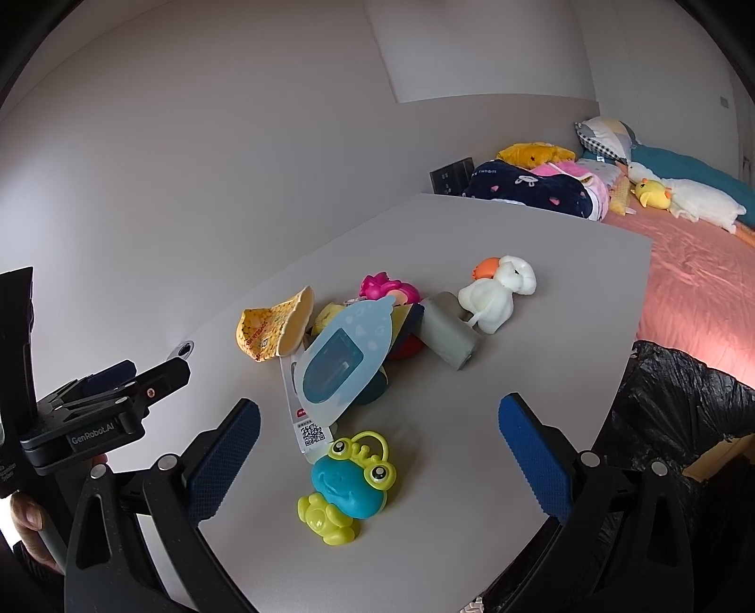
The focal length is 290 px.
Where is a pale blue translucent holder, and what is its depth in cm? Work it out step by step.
Position in the image: (344, 363)
Edge pixels: (302, 407), (394, 299)
Size in the image = sqrt((394 - 302)^2 + (407 - 299)^2) = 142 px
Real size ≈ 10.6 cm
Depth = focal length * real size / size in the image = 290 * 10.6 / 142 = 21.6 cm
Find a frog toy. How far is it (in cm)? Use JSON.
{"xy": [349, 485], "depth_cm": 14.9}
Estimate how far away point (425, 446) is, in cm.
18.7
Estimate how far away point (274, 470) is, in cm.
19.8
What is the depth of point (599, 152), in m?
1.122
